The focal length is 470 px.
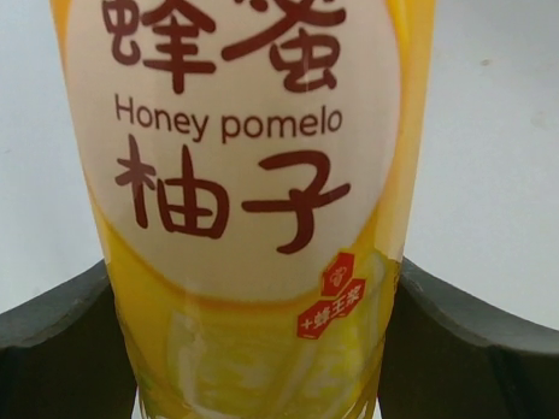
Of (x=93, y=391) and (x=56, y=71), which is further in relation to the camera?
(x=56, y=71)

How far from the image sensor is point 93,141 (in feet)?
0.23

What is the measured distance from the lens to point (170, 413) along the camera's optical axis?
9.8cm

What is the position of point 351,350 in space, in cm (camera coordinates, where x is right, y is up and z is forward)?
(1.3, -2.6, 8.8)

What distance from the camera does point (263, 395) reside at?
0.285 feet

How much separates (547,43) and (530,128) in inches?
2.10

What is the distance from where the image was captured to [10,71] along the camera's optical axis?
53.9cm

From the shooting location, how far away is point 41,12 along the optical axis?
1.697ft

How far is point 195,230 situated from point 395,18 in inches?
1.60

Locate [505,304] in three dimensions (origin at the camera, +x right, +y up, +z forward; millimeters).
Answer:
(141, -59, 299)

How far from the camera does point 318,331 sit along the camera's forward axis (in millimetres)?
81

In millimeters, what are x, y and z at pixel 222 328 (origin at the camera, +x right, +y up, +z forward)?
(-10, -20, 79)

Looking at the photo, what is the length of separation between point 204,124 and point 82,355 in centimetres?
5.1

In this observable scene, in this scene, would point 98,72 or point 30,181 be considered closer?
point 98,72

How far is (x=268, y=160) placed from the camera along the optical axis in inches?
2.52

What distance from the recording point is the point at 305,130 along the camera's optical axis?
0.06m

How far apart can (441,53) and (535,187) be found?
0.353 feet

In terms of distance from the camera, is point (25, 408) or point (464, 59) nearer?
point (25, 408)

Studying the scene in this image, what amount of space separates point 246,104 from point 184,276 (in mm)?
31

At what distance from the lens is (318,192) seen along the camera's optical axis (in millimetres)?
68

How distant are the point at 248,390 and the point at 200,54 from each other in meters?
0.06

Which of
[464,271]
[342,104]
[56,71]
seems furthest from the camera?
[56,71]

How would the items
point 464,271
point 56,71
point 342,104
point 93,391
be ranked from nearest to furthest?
point 342,104 → point 93,391 → point 464,271 → point 56,71
